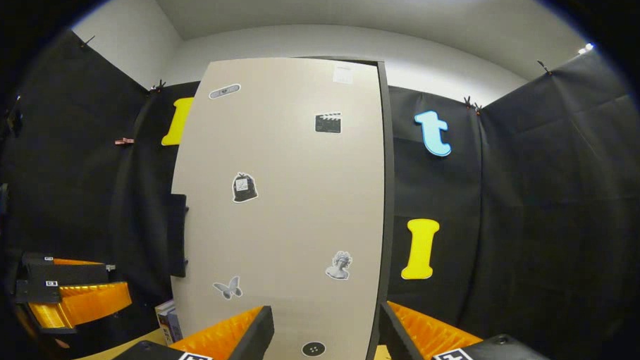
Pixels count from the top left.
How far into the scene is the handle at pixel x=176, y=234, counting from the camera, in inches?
Around 11.2 inches.
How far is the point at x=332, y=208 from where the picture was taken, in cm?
Around 32.2 centimetres.
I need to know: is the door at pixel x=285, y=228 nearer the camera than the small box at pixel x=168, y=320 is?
Yes.
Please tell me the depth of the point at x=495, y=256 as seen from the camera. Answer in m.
Around 0.728 metres.
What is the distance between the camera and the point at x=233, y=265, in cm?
Around 28.9 centimetres.
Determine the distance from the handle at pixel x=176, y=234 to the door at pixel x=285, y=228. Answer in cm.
Around 17.2 centimetres.
